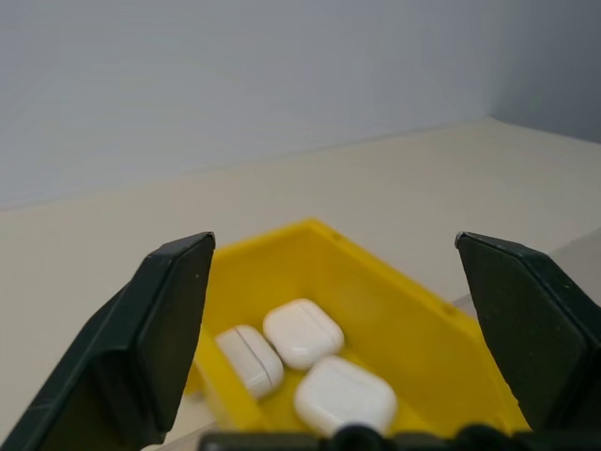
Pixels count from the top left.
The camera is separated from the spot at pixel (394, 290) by 201 millimeters.
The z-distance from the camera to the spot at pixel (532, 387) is 71 millimeters.
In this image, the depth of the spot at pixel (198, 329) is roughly 87 millimeters.
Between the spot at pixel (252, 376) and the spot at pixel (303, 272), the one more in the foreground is the spot at pixel (252, 376).
